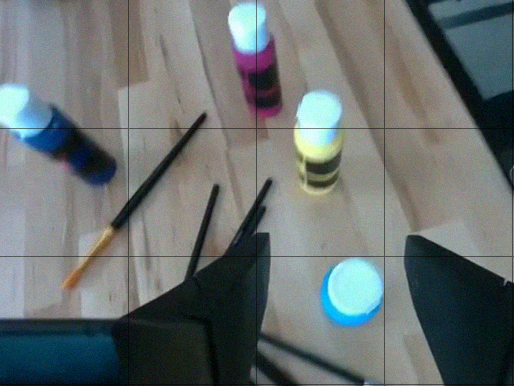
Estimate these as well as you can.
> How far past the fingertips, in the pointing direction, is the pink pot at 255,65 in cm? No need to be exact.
18 cm
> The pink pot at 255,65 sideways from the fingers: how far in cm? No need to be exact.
left 5 cm
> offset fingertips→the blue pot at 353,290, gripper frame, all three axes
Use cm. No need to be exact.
right 1 cm, down 4 cm and forward 5 cm
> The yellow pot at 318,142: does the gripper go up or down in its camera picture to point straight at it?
up
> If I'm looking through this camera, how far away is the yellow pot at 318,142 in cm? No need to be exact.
22 cm
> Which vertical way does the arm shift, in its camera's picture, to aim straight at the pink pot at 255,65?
up
